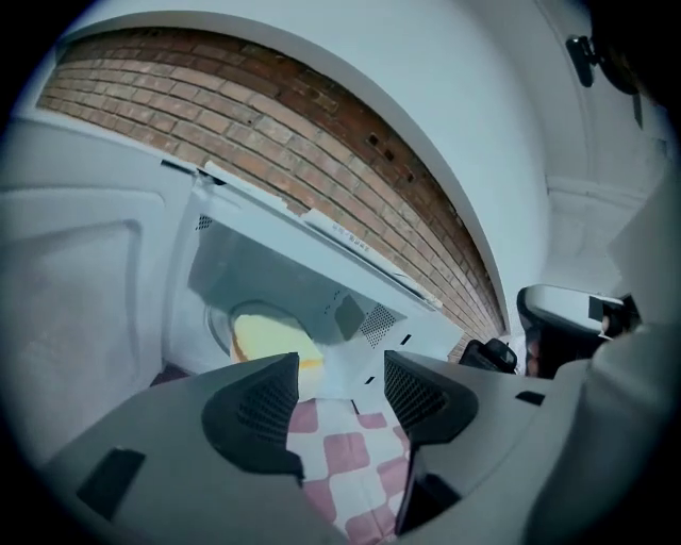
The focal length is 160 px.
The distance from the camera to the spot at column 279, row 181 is 418 millimetres.
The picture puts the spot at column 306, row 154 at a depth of 411 millimetres.
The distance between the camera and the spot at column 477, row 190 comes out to 482 millimetres.
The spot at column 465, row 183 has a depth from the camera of 454 millimetres.
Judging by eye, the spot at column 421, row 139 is 382 millimetres from the camera.
